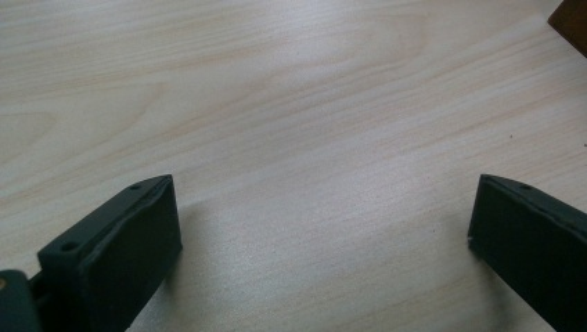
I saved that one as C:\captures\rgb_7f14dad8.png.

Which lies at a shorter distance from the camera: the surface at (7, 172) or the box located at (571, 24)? I'd say the surface at (7, 172).
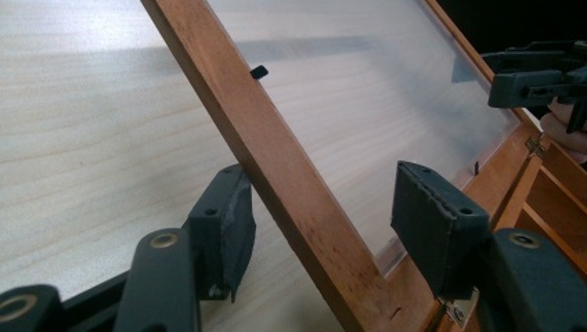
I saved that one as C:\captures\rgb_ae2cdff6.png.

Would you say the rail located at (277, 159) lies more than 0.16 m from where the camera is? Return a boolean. false
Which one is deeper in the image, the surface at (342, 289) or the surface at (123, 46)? The farther one is the surface at (123, 46).
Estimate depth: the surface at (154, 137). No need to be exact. 0.14 m.
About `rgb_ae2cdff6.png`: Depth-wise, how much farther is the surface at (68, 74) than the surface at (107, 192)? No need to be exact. 0.02 m.
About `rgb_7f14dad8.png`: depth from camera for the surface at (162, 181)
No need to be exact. The camera is 0.08 m from the surface at (162, 181).
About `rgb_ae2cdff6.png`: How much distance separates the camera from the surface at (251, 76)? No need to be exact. Depth: 0.10 m.
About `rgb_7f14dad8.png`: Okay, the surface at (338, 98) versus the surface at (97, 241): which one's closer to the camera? The surface at (97, 241).
